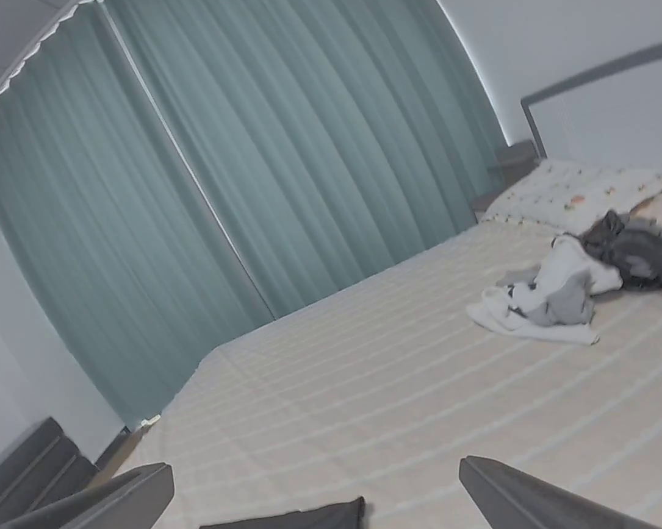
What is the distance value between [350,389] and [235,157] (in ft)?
4.757

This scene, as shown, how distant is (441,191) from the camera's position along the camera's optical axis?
176.6cm

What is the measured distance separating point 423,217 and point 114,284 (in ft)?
6.572

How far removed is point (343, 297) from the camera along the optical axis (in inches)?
54.60

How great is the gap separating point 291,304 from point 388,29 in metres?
1.673

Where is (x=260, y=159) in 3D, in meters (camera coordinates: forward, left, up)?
(1.703, 0.379, 0.583)

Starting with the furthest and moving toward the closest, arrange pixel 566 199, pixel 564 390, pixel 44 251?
pixel 44 251 > pixel 566 199 > pixel 564 390

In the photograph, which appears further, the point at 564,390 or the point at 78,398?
the point at 78,398

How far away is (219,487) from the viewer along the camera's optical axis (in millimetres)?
548

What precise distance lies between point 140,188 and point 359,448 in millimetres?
1877

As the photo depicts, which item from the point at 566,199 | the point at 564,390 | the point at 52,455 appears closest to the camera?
the point at 564,390

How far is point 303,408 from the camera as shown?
71.8 cm

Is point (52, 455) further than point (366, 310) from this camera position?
Yes

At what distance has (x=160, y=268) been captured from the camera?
181.5cm

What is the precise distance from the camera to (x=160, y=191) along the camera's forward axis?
171.7cm

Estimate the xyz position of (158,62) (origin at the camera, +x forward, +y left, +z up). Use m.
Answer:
(1.550, 0.971, 1.215)

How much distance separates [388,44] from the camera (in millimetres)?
1568

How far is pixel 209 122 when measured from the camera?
1.645 m

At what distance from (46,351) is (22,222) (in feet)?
3.259

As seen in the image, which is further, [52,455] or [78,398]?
[78,398]

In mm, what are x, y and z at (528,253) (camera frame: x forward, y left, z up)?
(904, -611, 47)

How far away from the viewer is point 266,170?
171.9 centimetres

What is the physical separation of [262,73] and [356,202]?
2.889ft
